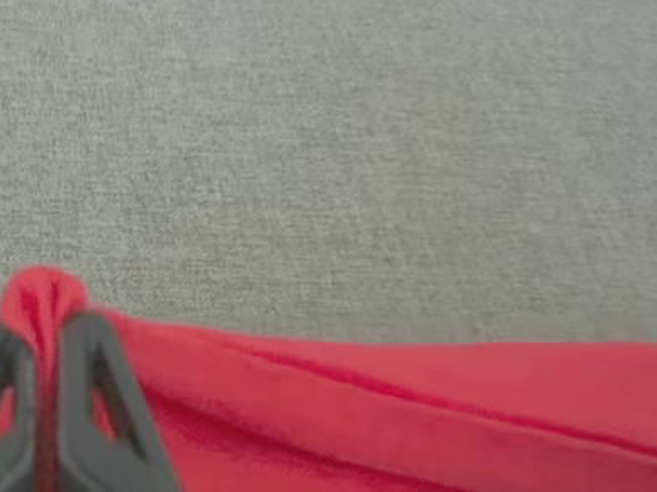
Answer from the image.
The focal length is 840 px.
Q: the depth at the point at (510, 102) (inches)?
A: 9.7 inches
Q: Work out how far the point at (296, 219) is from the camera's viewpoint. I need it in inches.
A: 7.5 inches
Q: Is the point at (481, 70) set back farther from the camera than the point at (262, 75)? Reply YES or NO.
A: YES
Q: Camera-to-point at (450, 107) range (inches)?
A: 9.2 inches
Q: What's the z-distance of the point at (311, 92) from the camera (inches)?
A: 8.6 inches
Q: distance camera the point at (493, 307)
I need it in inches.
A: 7.9 inches
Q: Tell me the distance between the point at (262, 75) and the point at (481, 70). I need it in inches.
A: 2.6 inches
